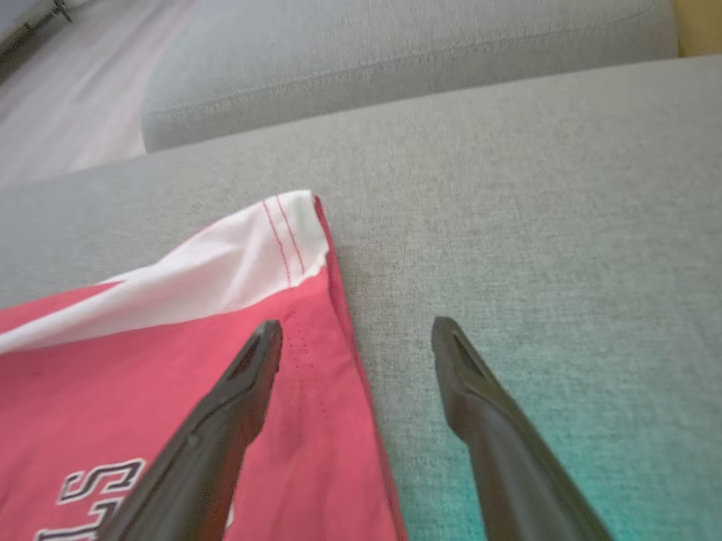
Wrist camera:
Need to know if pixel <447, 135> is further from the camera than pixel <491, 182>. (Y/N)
Y
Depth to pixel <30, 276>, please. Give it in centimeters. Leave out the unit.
18.8
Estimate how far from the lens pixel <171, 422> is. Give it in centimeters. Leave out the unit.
11.1
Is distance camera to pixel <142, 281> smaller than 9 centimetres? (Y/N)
N
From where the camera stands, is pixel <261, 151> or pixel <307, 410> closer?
pixel <307, 410>
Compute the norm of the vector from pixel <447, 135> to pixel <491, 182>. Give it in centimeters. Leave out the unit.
4.5
